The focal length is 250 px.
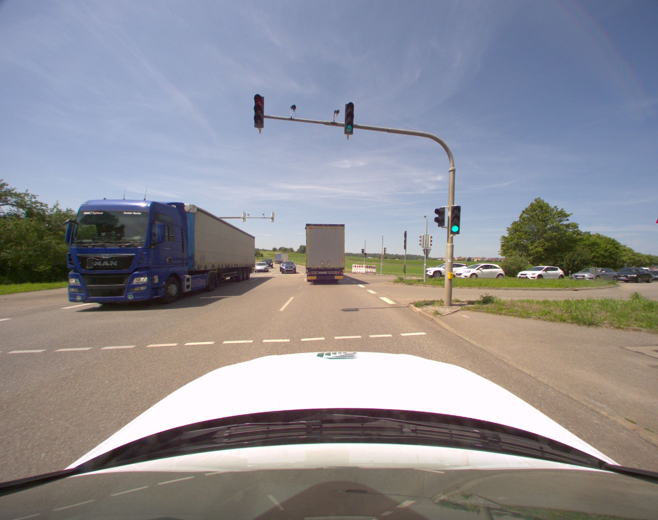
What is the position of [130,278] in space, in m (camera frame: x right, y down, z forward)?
(-6.97, 0.68, 8.45)

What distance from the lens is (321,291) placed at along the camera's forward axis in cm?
1303

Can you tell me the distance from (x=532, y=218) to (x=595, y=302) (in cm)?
3519

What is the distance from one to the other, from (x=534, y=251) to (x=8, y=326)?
4249cm

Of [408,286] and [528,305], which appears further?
[408,286]

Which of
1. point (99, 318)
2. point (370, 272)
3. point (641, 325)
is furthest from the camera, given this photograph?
point (370, 272)

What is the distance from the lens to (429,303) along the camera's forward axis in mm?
7882

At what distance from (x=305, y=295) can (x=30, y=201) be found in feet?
73.6

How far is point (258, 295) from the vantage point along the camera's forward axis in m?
11.6

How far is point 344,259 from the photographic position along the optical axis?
52.4 ft

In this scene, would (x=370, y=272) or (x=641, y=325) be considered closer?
(x=641, y=325)

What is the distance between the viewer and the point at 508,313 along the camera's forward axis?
22.1ft

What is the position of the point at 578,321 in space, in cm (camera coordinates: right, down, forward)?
(573, 146, 576)

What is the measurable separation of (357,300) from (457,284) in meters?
8.75

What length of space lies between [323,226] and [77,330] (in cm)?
1206

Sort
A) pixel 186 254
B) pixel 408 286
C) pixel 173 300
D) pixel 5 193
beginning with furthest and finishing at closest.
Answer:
pixel 5 193
pixel 408 286
pixel 186 254
pixel 173 300

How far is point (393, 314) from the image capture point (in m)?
7.19

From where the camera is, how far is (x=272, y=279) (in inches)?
879

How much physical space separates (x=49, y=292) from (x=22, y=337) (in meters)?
11.3

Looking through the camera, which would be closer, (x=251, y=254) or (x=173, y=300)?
(x=173, y=300)

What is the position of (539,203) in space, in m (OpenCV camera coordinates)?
(28.74, -7.61, 34.31)

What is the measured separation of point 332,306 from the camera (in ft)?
27.5

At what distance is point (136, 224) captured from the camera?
28.4 feet
